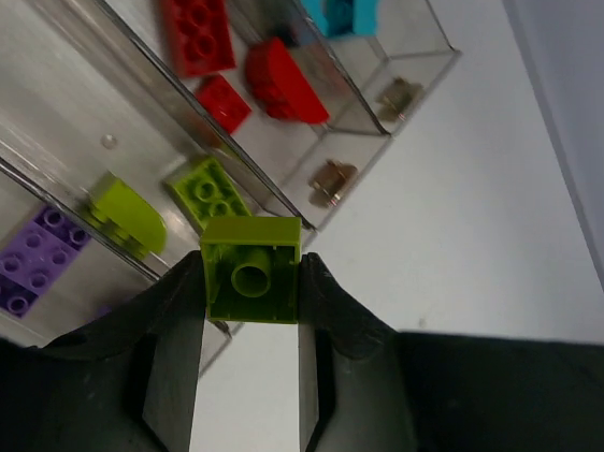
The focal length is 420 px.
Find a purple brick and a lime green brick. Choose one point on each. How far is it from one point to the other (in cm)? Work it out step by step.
Purple brick: pixel (31, 262), depth ≈ 22.2 cm
Lime green brick: pixel (252, 270), depth ≈ 14.3 cm
Difference across the image ≈ 12.0 cm
Depth difference = 22.2 − 14.3 = 7.9 cm
Straight-line distance = √(difference across the image² + depth difference²) = √(12.0² + 7.9²) = 14.4 cm
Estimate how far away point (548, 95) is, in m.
0.459
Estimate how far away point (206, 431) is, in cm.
33.0
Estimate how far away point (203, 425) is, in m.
0.327
